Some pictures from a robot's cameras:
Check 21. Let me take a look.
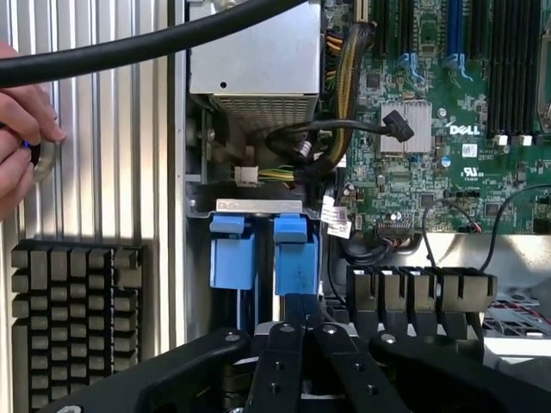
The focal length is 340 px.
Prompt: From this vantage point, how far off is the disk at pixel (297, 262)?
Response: 174 mm

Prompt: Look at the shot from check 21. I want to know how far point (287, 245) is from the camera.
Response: 174 mm

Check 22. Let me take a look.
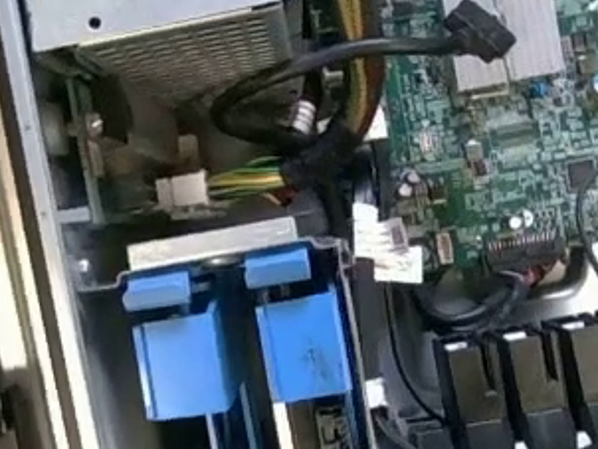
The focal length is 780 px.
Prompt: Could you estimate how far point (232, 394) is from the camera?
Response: 213 mm

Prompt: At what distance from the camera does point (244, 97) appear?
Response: 268 mm

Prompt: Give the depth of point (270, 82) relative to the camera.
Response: 258 mm

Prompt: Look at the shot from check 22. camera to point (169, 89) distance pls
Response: 267 mm

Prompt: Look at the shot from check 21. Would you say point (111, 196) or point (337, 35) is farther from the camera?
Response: point (111, 196)

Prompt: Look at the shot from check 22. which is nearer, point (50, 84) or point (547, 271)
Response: point (50, 84)

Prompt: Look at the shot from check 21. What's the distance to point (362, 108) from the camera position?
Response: 304 mm

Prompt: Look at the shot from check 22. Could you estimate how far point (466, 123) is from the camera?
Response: 338 mm

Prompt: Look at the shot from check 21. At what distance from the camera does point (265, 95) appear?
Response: 161 mm

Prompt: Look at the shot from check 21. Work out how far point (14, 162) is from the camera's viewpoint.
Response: 289 mm

